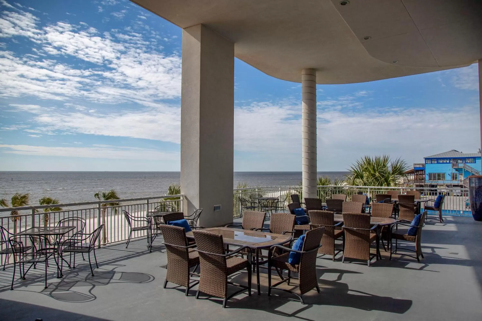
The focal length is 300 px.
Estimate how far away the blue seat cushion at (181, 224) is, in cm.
467.2
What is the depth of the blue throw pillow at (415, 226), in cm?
510.9
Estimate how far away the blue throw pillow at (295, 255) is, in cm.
351.0
